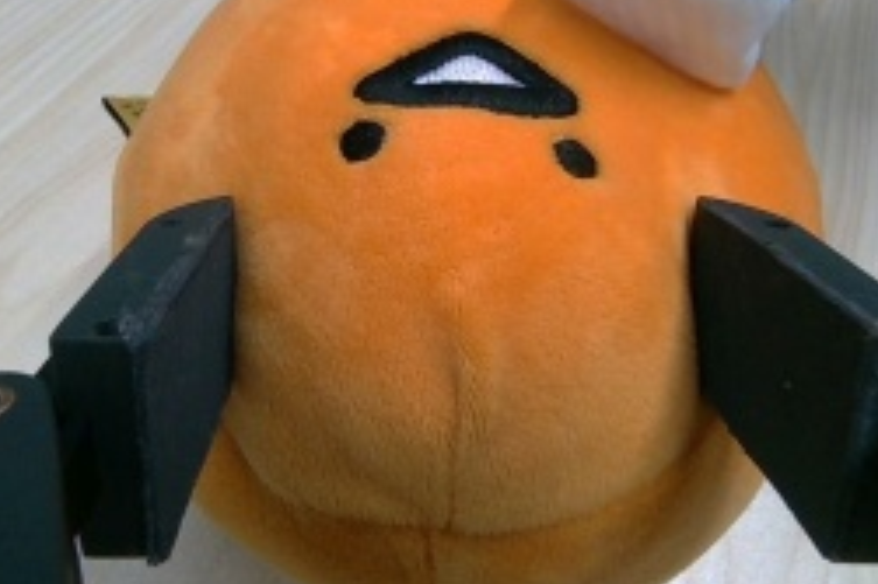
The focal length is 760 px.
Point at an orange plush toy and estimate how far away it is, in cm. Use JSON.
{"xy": [480, 463], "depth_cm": 7.8}
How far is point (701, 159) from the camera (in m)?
0.096
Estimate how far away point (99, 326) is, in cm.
6.6
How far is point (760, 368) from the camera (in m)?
0.078
